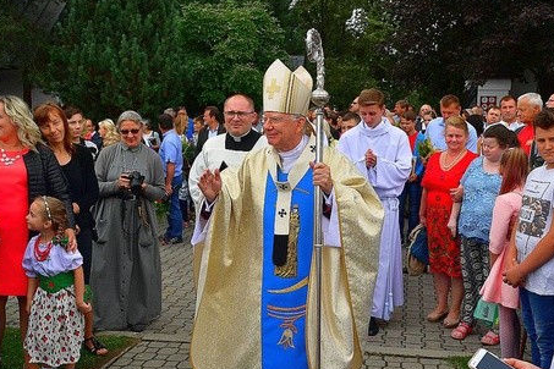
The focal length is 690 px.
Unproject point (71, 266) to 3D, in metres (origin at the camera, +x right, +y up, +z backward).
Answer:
(-1.43, -0.58, -4.82)

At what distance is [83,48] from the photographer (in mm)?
19110

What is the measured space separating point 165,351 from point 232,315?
2.02 metres

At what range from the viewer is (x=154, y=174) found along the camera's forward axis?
654 cm

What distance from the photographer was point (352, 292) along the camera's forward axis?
159 inches

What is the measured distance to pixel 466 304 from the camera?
20.9ft

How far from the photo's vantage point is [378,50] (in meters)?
23.5

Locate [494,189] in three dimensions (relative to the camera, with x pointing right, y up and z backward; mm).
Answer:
(1912, -49, -5955)

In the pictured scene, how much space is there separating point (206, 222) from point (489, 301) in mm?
2154

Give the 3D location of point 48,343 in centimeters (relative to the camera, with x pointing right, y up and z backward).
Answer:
(-158, -111, -479)

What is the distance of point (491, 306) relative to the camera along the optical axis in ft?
16.4

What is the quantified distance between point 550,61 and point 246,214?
16.8 m

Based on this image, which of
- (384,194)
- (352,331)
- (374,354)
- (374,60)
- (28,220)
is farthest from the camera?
(374,60)

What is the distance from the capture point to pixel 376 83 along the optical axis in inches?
1264

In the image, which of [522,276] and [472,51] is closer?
[522,276]

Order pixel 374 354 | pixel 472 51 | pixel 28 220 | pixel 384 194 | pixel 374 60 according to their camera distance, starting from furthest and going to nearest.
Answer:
pixel 374 60 > pixel 472 51 > pixel 384 194 > pixel 374 354 > pixel 28 220

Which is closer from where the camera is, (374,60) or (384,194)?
(384,194)

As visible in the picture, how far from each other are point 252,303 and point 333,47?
31.2m

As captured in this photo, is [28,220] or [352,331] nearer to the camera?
[352,331]

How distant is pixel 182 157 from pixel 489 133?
7.19 m

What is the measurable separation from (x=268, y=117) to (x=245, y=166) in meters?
0.35

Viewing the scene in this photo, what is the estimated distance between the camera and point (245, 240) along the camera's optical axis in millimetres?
4143

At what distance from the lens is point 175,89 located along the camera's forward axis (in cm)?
2023
